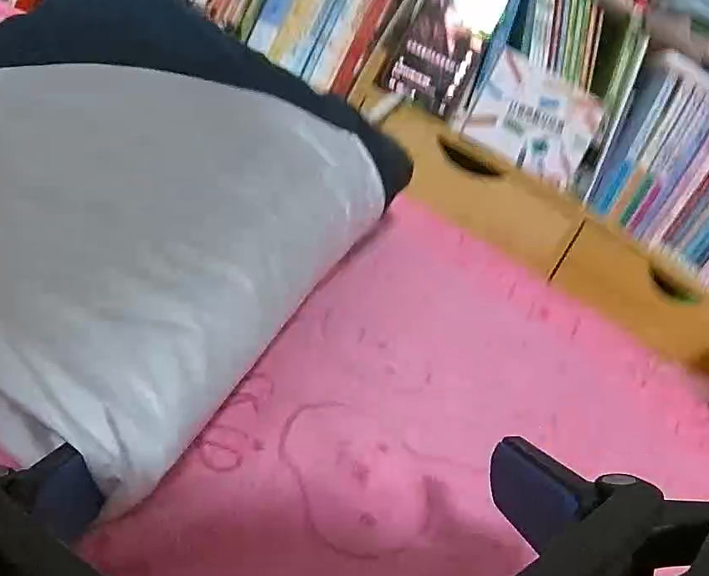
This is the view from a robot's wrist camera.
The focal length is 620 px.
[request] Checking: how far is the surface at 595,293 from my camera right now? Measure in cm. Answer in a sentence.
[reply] From the viewpoint of this photo, the surface at 595,293 is 57.7cm away.
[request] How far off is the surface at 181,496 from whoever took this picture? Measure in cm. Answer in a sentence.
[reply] The distance between the lens and the surface at 181,496 is 15.8cm.
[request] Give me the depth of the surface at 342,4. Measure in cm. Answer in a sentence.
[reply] Relative to the camera, the surface at 342,4 sits at a depth of 59.2cm.
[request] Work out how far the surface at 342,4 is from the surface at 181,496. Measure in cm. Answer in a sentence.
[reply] Measured point to point, the surface at 342,4 and the surface at 181,496 are 55.5cm apart.
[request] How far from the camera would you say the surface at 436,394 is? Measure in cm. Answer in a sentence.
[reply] The z-distance from the camera to the surface at 436,394 is 28.4cm.
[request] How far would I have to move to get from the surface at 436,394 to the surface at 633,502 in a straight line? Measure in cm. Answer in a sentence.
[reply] The segment joining the surface at 436,394 and the surface at 633,502 has a length of 20.1cm.
